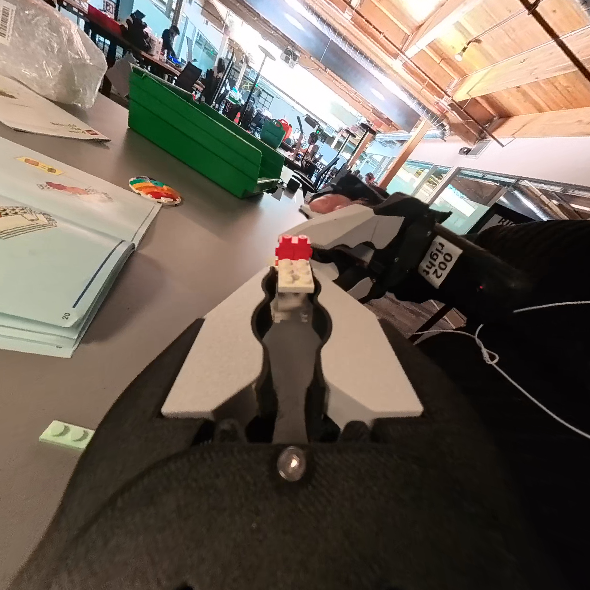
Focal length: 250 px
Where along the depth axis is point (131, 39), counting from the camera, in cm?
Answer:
approximately 306.4cm
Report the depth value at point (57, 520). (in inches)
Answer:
approximately 1.8in
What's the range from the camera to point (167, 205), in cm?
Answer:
approximately 33.6cm
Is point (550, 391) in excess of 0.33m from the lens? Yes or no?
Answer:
no
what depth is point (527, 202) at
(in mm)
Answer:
approximately 4261mm
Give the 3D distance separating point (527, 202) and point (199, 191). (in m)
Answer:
approximately 5.827m
